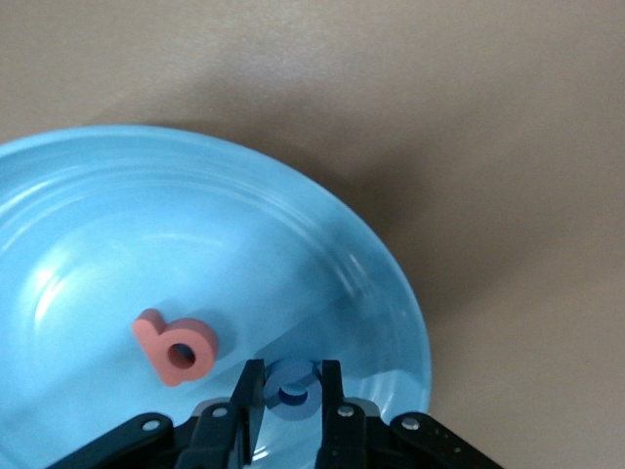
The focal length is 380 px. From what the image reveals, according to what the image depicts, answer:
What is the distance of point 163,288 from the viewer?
0.144 metres

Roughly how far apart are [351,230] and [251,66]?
0.209ft

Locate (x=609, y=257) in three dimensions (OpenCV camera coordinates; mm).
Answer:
(123, 8, 157)

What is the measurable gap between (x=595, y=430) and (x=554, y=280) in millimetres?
89

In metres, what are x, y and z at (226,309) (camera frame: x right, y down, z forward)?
(-0.035, 0.028, 0.149)

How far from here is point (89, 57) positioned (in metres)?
0.121

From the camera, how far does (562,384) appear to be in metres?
0.176

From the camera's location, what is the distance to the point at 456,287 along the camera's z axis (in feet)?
0.514

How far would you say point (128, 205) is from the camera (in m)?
0.132

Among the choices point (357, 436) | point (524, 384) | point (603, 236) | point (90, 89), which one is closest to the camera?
point (357, 436)

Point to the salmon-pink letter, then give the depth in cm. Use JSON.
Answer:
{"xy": [177, 348], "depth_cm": 15.1}

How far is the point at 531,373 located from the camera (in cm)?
17.3

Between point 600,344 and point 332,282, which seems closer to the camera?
point 332,282

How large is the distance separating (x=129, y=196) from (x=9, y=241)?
1.79 inches

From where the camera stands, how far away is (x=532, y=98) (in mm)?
135

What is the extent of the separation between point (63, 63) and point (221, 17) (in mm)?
53

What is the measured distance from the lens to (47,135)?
4.14 inches

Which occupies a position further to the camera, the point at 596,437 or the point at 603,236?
the point at 596,437
